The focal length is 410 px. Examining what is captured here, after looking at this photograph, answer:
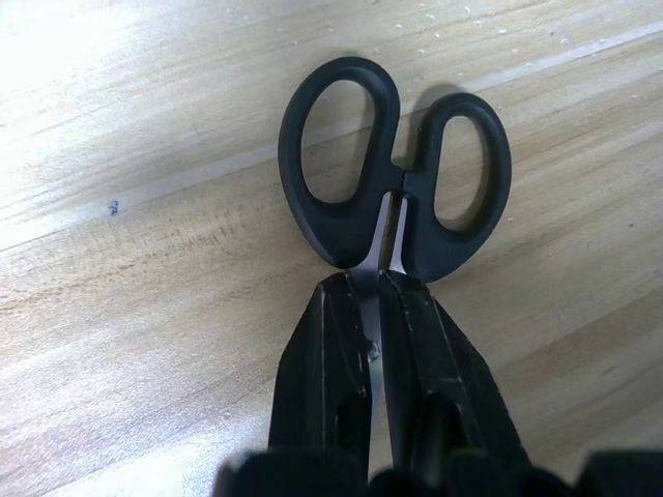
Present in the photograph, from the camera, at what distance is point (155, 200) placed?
104mm

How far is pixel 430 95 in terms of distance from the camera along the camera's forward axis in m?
0.118

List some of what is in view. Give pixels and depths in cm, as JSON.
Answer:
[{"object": "black-handled scissors", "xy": [394, 171], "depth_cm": 11.1}]

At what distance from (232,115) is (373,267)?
0.055 m

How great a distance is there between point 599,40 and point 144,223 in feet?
0.503

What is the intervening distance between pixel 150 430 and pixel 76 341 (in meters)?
0.030

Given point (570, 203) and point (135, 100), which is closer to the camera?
point (135, 100)

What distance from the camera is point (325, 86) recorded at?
10.8 cm

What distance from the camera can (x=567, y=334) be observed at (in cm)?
12.8

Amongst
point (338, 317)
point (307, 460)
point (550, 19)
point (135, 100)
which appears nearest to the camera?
point (307, 460)

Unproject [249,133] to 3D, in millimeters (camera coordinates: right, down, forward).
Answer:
(-22, -33, 108)

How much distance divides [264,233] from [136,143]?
0.040 meters

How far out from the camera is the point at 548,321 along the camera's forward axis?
0.126 metres

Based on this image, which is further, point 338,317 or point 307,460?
point 338,317

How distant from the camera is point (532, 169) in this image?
125 millimetres

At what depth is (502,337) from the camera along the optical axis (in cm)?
12.2

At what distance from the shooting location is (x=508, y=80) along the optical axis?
0.123 m

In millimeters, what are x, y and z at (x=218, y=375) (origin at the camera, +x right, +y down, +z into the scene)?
(-30, 32, 107)
